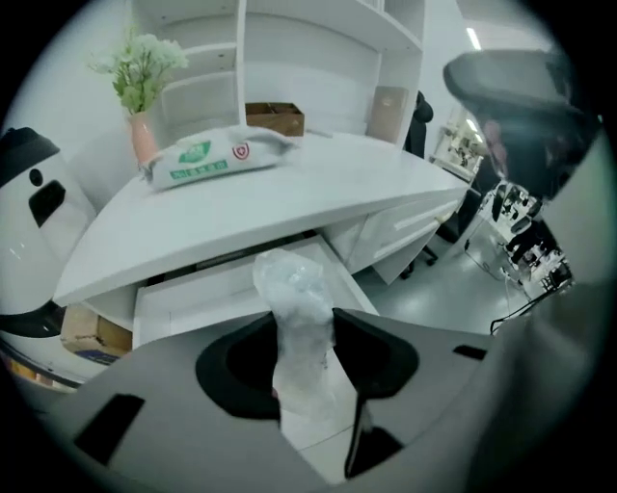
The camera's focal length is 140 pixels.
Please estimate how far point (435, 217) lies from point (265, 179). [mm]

406 mm or so.

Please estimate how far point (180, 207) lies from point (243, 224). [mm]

77 mm or so.

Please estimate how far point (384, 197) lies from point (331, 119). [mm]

679 mm or so.

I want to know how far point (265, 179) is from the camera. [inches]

It's about 5.8 in away.

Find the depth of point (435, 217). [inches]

The depth is 11.9 in.

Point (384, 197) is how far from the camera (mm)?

It's roughly 139 mm from the lens.

